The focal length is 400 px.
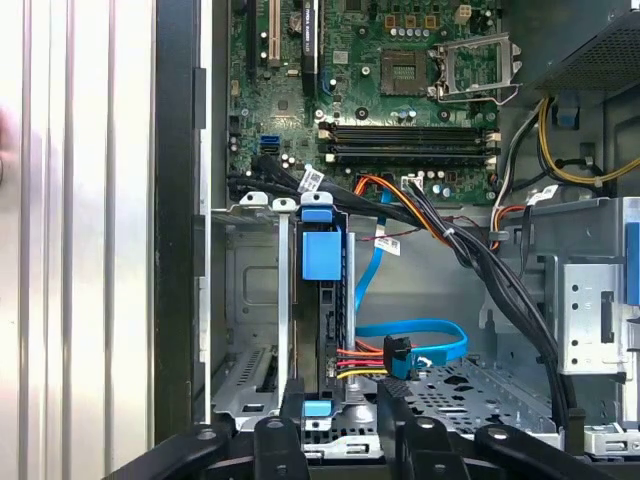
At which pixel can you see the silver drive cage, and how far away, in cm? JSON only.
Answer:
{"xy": [283, 300], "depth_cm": 21.8}

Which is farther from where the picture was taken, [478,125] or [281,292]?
[478,125]

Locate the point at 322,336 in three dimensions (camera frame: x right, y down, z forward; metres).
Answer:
(0.002, 0.050, 0.221)

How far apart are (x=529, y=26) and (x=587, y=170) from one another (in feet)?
0.474

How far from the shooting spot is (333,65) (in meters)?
0.357

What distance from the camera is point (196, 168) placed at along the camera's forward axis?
202mm

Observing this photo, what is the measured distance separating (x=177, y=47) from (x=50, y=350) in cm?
31.7

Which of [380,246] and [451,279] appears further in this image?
[451,279]

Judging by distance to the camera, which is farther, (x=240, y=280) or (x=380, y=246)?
(x=240, y=280)

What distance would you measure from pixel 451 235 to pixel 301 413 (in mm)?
217

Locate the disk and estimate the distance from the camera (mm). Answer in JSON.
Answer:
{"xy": [321, 300], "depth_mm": 221}

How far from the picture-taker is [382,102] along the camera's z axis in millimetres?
358

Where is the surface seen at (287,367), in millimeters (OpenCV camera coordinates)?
(-17, 67, 220)

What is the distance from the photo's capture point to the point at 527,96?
1.135 feet

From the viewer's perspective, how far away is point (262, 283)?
1.218 feet

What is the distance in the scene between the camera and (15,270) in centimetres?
36.7

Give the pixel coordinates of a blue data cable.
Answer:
(419,335)

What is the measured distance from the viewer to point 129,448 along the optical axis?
1.217ft

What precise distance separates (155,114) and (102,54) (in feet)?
0.796

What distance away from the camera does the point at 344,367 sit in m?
0.218
